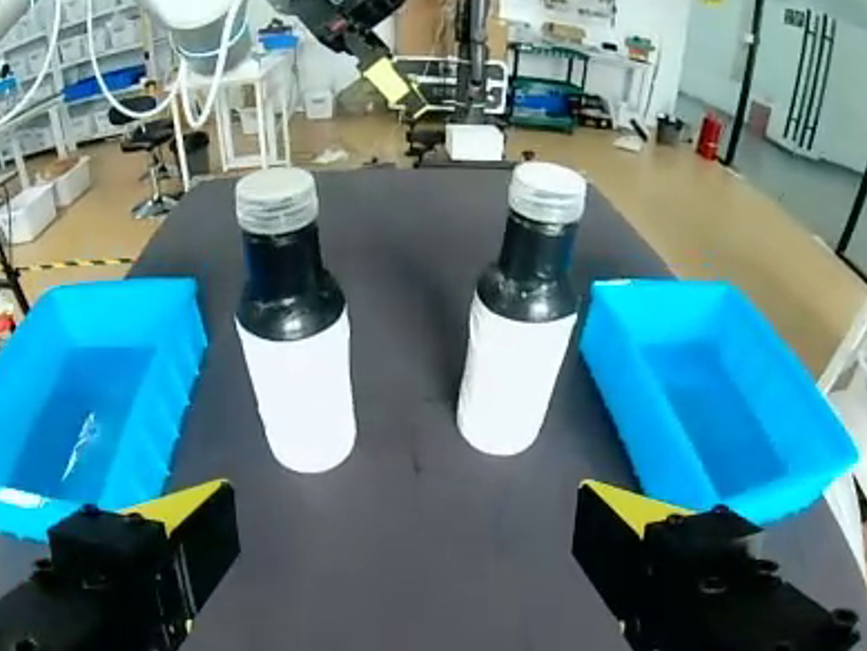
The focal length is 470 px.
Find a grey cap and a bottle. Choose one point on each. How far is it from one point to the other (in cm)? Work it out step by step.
Grey cap: at (277, 199), depth ≈ 19.9 cm
Bottle: at (524, 304), depth ≈ 25.4 cm
Difference in the image plane ≈ 12.8 cm
Depth difference = 25.4 - 19.9 = 5.5 cm
Total distance = √(difference in the image plane² + depth difference²) = √(12.8² + 5.5²) = 13.9 cm
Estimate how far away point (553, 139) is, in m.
3.484
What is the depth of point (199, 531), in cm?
8.7
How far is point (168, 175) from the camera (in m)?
2.472
